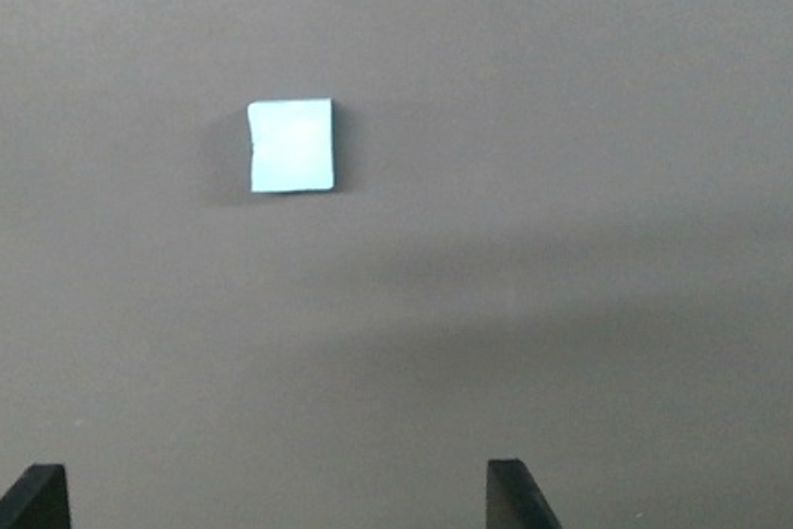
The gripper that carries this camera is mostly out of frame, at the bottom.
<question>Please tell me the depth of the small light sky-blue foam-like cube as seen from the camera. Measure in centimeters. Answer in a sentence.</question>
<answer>Seen from the camera, the small light sky-blue foam-like cube lies at a depth of 51.4 centimetres.</answer>
